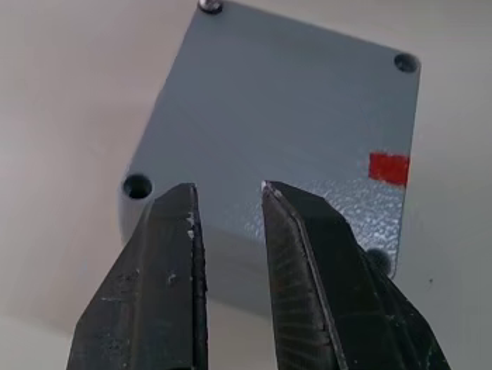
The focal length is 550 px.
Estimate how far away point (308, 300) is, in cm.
6.8
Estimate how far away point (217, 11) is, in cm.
17.0
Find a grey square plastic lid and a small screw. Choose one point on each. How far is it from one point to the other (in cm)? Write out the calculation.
Grey square plastic lid: pixel (269, 97), depth ≈ 15.8 cm
Small screw: pixel (210, 3), depth ≈ 17.1 cm
Gap in the image plane ≈ 3.5 cm
Depth gap = 17.1 - 15.8 = 1.3 cm
Straight-line distance = sqrt(gap in the image plane^2 + depth gap^2) = sqrt(3.5^2 + 1.3^2) = 3.7 cm
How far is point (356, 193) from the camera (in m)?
0.14
